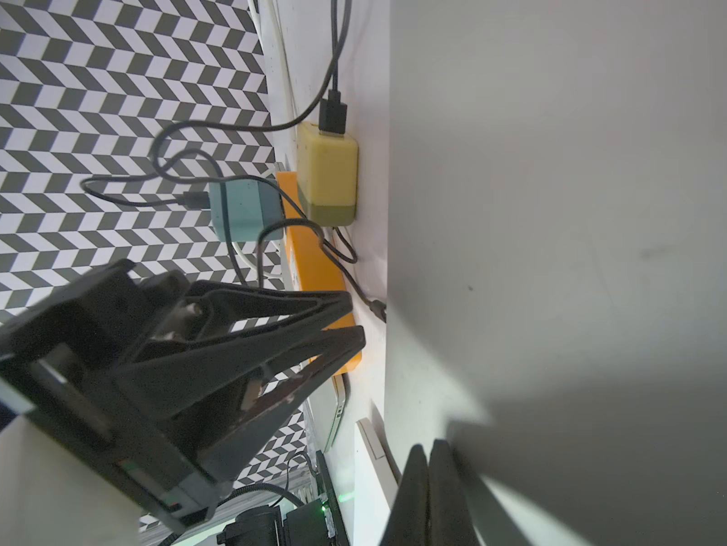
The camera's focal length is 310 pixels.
- Give me the depth of the yellow adapter @ (328, 174).
- From the viewpoint of this photo, the yellow adapter @ (328, 174) is 0.160 meters away.
- Give me the depth of the spot at pixel (434, 467).
- From the viewpoint of this photo, the spot at pixel (434, 467) is 0.077 meters away.
- Give me the depth of the spot at pixel (289, 466).
- From the viewpoint of this photo, the spot at pixel (289, 466) is 0.824 meters away.
- Give me the depth of the spot at pixel (456, 173).
- From the viewpoint of this photo, the spot at pixel (456, 173) is 0.067 meters away.
- Give me the depth of the spot at pixel (195, 315).
- From the viewpoint of this photo, the spot at pixel (195, 315) is 0.163 meters away.
- Give me the depth of the spot at pixel (170, 423).
- From the viewpoint of this photo, the spot at pixel (170, 423) is 0.132 meters away.
- Where along the depth axis is the spot at pixel (182, 229), counting from the camera?
- The spot at pixel (182, 229) sits 0.582 meters from the camera.
- depth of the spot at pixel (491, 522)
- The spot at pixel (491, 522) has a depth from the camera of 0.080 meters.
